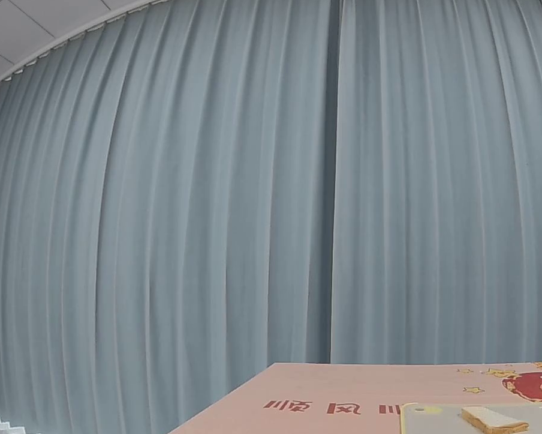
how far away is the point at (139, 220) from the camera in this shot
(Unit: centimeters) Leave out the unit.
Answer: 159.4
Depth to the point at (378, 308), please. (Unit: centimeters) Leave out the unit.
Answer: 114.6
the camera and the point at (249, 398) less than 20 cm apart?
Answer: Nope.
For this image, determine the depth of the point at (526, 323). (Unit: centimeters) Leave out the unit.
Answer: 94.1
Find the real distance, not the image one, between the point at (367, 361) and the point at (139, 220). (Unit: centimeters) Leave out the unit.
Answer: 126.5
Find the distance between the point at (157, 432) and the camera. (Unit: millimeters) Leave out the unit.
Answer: 1305
